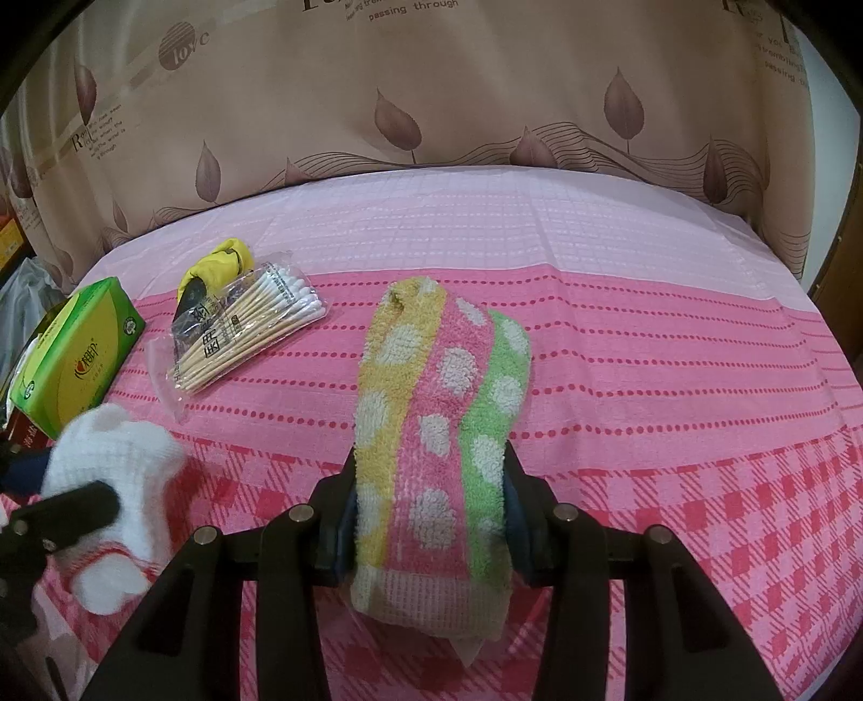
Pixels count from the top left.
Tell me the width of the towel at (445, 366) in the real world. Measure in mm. 43 millimetres
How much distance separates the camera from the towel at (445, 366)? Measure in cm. 10.5 centimetres
